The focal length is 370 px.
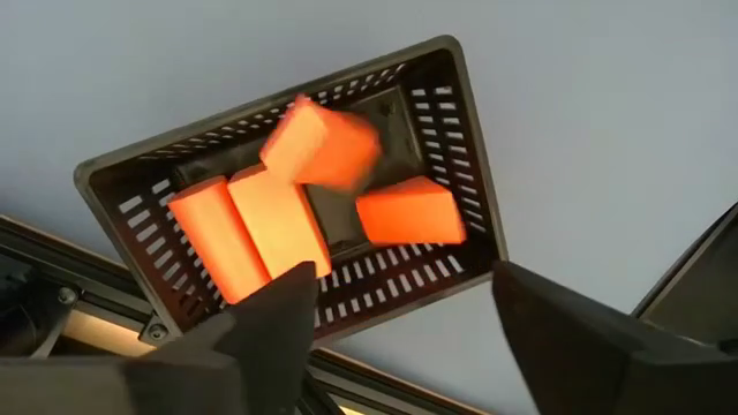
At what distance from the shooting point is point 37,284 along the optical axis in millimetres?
175

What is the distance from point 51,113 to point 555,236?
29.3cm

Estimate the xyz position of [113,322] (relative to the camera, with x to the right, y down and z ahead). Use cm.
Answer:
(-13.6, 5.8, 19.4)

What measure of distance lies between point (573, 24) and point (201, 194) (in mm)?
216

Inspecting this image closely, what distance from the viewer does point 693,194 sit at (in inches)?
10.41

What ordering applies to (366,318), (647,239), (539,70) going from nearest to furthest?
1. (366,318)
2. (539,70)
3. (647,239)

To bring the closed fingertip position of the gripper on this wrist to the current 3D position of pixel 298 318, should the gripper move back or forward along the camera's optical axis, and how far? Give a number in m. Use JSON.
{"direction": "back", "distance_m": 0.027}

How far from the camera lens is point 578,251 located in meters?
0.26

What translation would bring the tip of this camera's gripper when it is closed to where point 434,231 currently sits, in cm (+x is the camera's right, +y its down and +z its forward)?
(2.1, -0.9, 7.8)

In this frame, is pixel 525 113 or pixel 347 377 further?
pixel 347 377

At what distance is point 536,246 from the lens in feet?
0.83

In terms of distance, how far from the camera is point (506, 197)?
23.5cm

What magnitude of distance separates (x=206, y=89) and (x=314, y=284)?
135 mm

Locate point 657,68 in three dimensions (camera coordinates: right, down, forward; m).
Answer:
(0.175, -0.087, 0.226)

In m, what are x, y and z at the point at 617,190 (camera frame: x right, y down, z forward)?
(0.166, -0.014, 0.251)

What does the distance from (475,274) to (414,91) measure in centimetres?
9.7

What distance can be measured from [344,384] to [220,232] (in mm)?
134

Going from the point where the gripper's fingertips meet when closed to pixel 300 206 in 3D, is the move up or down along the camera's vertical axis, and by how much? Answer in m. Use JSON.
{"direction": "up", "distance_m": 0.021}

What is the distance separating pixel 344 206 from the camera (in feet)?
0.70

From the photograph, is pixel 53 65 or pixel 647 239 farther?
pixel 647 239

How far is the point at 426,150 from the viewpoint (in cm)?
20.2

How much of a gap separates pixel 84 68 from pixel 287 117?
102 millimetres

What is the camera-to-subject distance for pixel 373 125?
0.20m

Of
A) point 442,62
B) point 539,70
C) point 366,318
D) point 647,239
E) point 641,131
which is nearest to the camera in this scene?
point 442,62

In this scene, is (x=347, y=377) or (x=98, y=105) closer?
(x=98, y=105)

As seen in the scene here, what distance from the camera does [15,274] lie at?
16.0 centimetres

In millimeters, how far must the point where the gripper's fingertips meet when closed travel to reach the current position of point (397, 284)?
88
